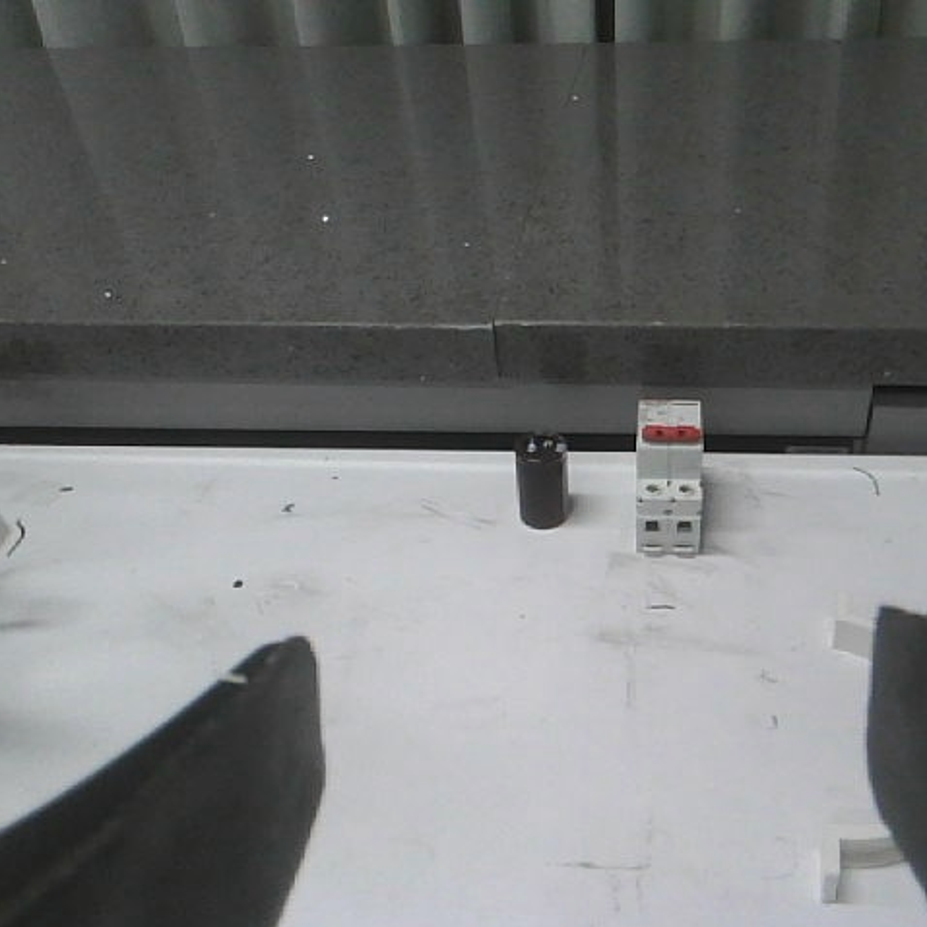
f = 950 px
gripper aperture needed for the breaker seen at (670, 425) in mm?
Something like 34 mm.

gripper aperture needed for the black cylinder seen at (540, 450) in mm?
Something like 27 mm.

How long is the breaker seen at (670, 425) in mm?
I'd say 83 mm.

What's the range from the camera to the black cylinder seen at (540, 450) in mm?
528 mm.

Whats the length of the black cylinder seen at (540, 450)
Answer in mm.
I'd say 56 mm.

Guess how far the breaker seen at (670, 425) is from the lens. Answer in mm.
Roughly 507 mm.

